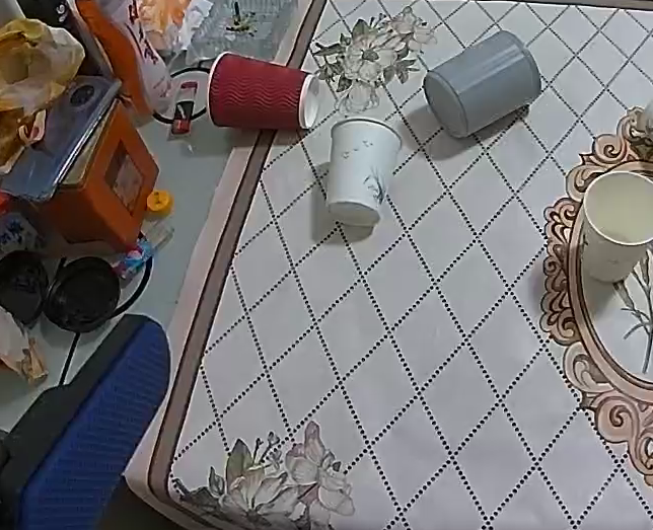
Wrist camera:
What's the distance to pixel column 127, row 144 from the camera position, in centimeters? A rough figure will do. It's 63cm away.
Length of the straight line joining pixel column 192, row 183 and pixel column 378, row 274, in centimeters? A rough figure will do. The distance is about 25cm.
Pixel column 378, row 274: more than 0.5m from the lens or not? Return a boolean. True
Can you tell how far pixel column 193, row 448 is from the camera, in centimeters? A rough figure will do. About 53cm.
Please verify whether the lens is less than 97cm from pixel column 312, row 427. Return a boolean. True
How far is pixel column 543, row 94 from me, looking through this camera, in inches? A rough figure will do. About 26in from the camera.
